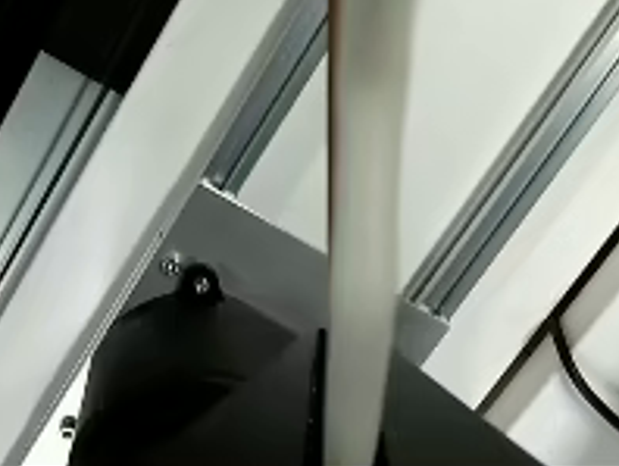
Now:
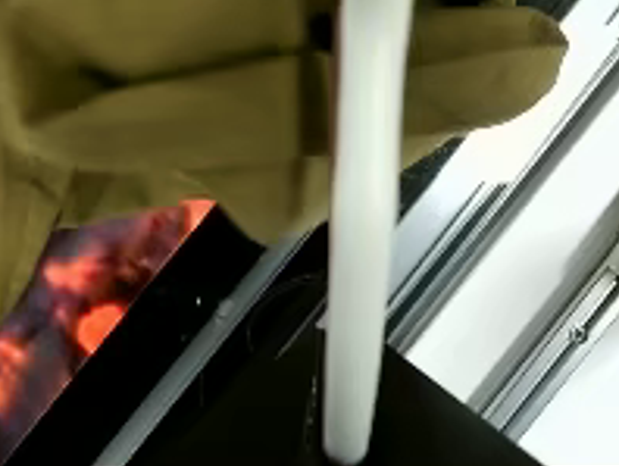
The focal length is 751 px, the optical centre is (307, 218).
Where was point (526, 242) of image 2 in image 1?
out of view
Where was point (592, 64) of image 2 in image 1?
out of view
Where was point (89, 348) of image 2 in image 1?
out of view
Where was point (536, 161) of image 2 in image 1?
out of view
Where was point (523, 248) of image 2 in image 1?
out of view
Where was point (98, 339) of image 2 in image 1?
out of view
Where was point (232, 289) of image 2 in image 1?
out of view
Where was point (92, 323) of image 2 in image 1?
out of view
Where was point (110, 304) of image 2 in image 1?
out of view
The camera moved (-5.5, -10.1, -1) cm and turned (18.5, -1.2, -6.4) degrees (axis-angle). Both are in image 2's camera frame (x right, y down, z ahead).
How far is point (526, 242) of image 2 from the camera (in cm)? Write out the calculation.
Same point in image 1: out of view, so can't triangulate
Estimated depth ~ 36.6 cm
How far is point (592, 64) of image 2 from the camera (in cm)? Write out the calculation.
Same point in image 1: out of view, so can't triangulate
Estimated depth ~ 36.4 cm
